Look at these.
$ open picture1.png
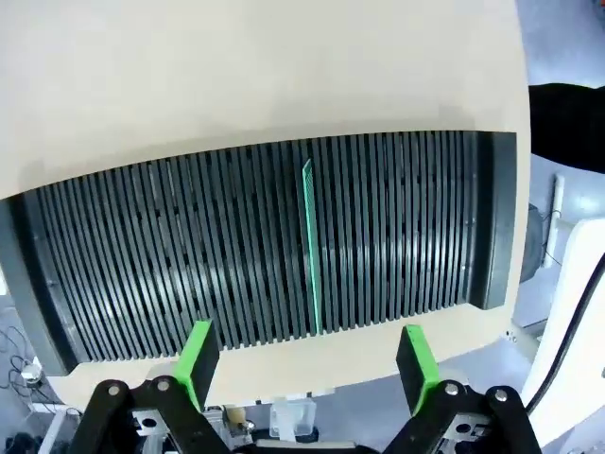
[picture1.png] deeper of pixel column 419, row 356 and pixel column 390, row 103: pixel column 390, row 103
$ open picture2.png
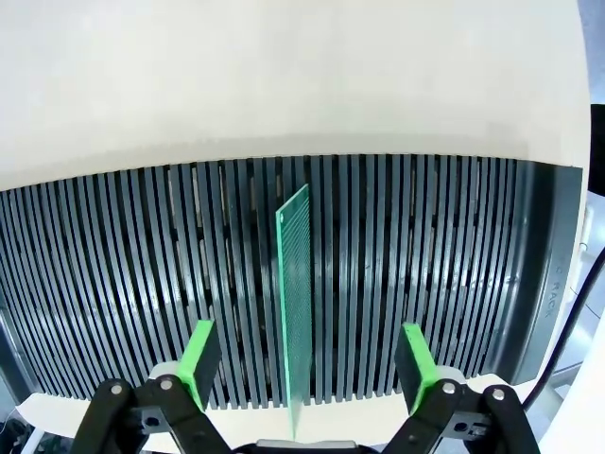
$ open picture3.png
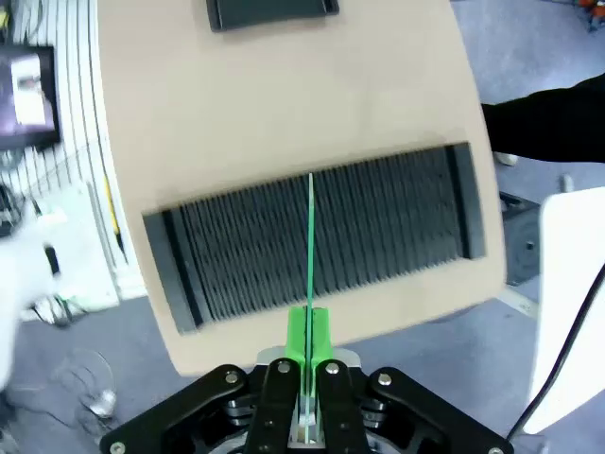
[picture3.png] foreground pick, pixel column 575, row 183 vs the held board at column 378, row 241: the held board at column 378, row 241
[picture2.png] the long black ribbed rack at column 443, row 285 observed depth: 0.214 meters
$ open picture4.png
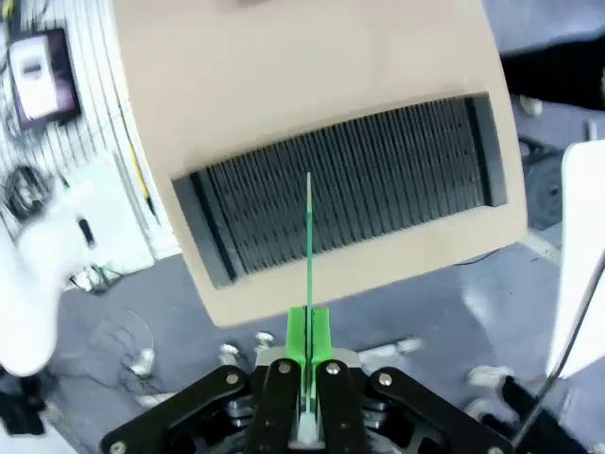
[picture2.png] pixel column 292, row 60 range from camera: 0.187 meters
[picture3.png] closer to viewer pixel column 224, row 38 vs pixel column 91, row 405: pixel column 224, row 38
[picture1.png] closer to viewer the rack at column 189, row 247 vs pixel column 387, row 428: the rack at column 189, row 247
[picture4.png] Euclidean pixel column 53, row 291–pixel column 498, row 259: 1.767 meters
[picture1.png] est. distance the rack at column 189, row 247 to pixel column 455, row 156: 0.247 meters
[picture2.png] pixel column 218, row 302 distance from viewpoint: 0.204 meters
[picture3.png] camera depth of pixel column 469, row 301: 0.537 meters
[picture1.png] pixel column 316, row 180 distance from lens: 0.269 meters
